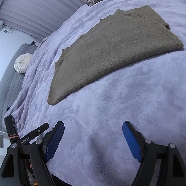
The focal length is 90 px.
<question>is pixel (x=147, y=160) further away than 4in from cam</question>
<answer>No.</answer>
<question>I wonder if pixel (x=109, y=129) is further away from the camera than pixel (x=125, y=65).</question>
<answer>No.</answer>
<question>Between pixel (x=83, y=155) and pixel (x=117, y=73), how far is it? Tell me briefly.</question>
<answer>Around 6.2in.</answer>
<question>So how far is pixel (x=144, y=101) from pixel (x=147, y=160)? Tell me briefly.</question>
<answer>Straight line: 3.1in.</answer>
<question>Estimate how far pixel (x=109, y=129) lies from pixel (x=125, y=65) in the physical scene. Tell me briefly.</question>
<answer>Roughly 4.4in in a straight line.</answer>
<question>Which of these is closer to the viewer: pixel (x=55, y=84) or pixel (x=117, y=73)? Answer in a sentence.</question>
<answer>Pixel (x=117, y=73) is closest.</answer>
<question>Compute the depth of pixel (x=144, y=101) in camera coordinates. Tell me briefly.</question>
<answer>Roughly 4.3in from the viewpoint.</answer>
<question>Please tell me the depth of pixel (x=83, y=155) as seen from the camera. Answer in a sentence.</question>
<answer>I'd say 5.4in.</answer>
